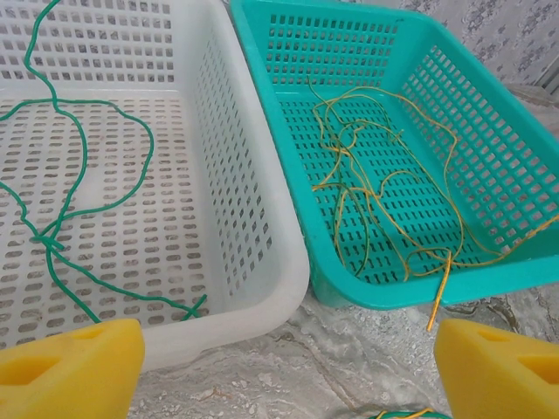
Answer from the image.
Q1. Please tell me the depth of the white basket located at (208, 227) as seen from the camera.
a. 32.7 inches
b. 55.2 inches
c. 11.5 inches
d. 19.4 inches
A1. c

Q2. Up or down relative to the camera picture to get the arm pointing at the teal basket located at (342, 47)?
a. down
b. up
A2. b

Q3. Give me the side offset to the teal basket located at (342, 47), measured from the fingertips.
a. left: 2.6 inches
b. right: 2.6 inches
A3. b

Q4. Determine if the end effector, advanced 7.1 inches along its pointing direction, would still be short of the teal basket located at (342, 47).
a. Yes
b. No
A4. a

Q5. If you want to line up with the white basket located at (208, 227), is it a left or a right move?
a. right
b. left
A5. b

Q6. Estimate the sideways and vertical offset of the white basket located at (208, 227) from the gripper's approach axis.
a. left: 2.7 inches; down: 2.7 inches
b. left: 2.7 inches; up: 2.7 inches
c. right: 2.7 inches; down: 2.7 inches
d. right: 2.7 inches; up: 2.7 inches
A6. a

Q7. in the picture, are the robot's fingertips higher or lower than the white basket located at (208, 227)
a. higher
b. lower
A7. b

